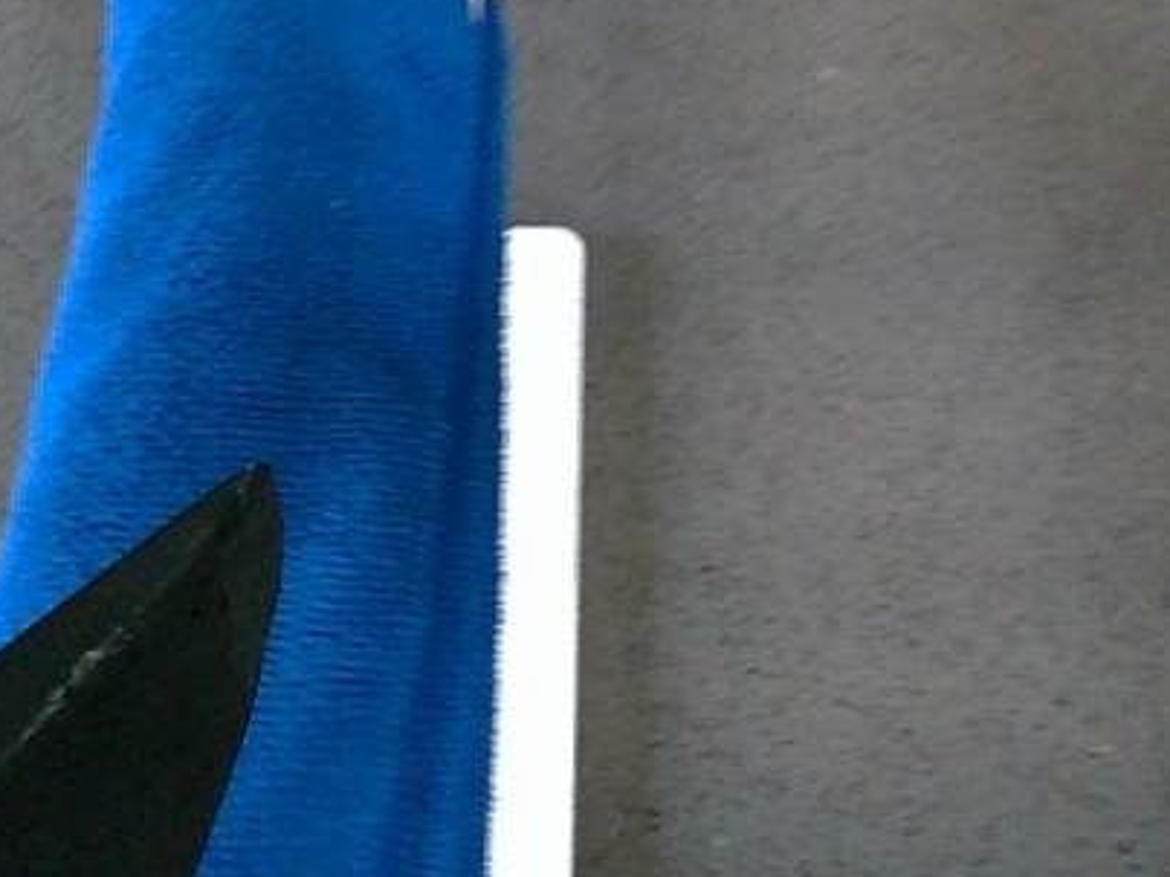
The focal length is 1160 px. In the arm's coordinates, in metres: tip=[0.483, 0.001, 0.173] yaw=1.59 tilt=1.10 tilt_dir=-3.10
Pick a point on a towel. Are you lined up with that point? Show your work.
Towel: at (288, 316)
Where the gripper would land, going straight down: (687, 856)
Error right in the picture ~ -0.081 m
Error up in the picture ~ 0.080 m
Picture right, in the arm's axes = (cos(yaw), sin(yaw)) = (cos(1.59), sin(1.59)) = (-0.019, 1.000)
Picture up, in the arm's axes = (-sin(yaw), cos(yaw)) = (-1.000, -0.019)
Move = error right * picture right + error up * picture up = -0.081 * (-0.019, 1.000) + 0.080 * (-1.000, -0.019) = (-0.078, -0.083) m
New position = tip + move = (0.483, 0.001) + (-0.078, -0.083) = (0.405, -0.082) m
Distance to move = sqrt((-0.078)**2 + (-0.083)**2) = 0.114 m
Lined up (within 0.02 m)? 0.114 >= 0.02, so no
